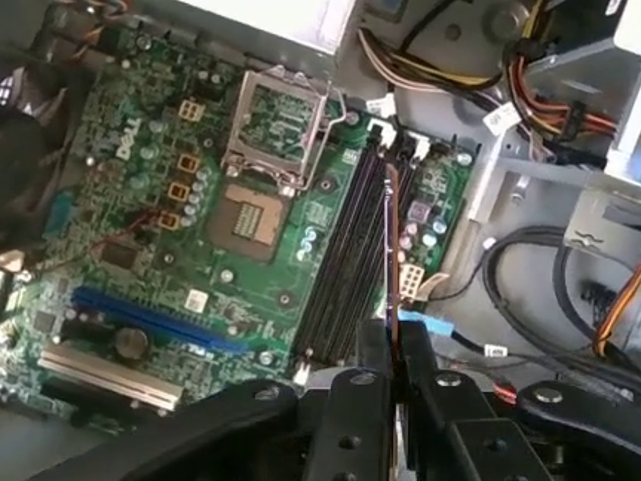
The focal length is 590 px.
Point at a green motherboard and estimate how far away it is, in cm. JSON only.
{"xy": [196, 242], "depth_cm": 35.9}
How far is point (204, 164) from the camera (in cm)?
35.5
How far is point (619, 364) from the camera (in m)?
0.347
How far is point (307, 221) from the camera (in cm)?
35.8
